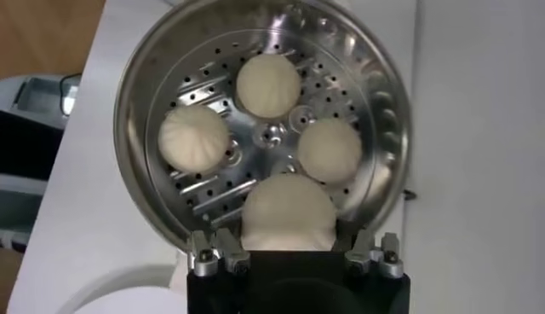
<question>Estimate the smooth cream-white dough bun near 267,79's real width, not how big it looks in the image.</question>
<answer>7.3 centimeters.</answer>
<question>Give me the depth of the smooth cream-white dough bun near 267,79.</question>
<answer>30.9 centimeters.</answer>
